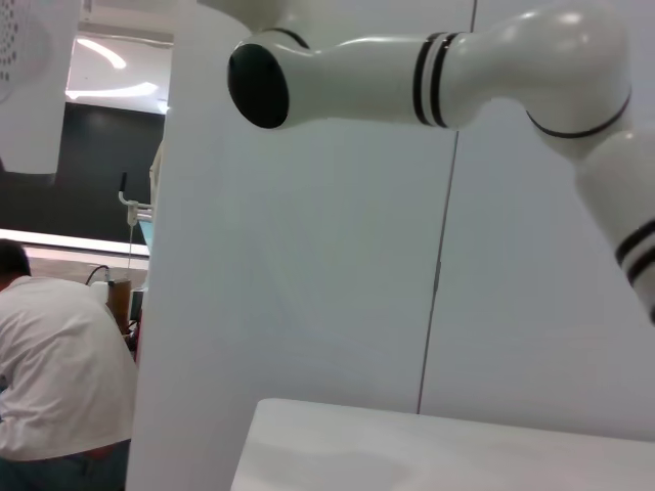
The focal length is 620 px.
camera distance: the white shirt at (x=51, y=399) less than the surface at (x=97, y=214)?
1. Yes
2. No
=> 1. Yes
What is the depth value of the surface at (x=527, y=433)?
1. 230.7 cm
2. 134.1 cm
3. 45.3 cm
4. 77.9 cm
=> 4. 77.9 cm
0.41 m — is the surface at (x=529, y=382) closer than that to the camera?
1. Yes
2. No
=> 2. No
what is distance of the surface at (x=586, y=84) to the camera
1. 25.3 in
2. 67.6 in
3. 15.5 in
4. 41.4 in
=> 3. 15.5 in
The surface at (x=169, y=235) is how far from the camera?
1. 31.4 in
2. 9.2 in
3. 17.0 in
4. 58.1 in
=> 1. 31.4 in
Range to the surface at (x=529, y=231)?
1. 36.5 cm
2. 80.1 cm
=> 2. 80.1 cm
